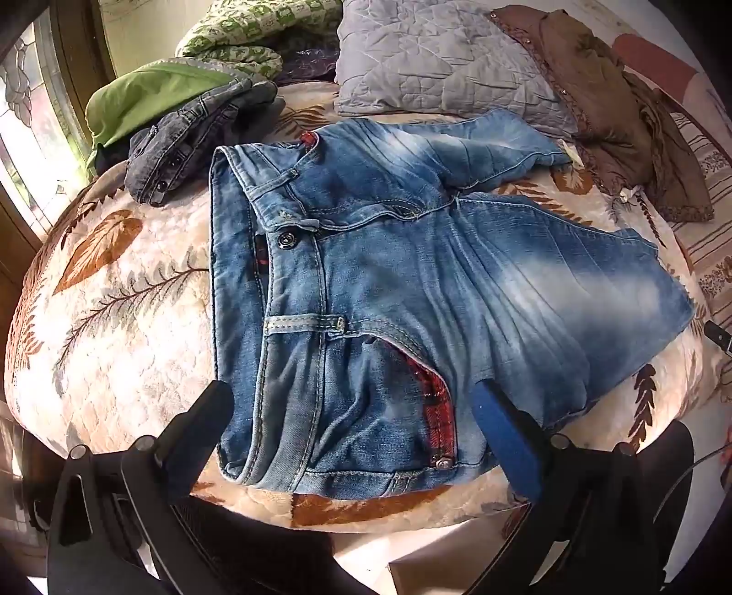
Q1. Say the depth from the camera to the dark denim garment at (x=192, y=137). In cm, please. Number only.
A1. 26.0

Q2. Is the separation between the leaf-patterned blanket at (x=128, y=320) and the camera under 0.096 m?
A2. no

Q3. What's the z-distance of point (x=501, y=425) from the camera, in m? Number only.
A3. 0.078

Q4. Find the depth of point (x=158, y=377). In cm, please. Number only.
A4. 17.2

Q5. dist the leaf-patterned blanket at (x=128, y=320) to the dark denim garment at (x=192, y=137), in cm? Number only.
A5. 22.5

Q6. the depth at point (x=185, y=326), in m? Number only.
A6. 0.193

